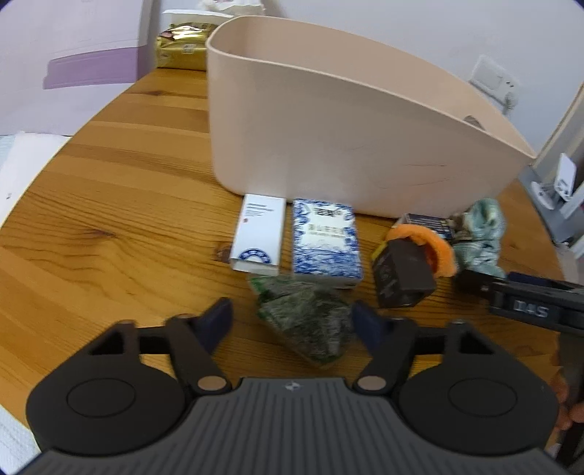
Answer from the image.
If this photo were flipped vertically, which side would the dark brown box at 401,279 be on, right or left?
right
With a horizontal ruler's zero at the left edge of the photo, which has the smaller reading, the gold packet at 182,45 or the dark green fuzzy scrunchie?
the gold packet
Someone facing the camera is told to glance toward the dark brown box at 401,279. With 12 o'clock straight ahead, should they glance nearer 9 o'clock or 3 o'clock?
9 o'clock
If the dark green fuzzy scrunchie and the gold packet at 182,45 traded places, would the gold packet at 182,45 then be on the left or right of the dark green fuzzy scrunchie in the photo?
right
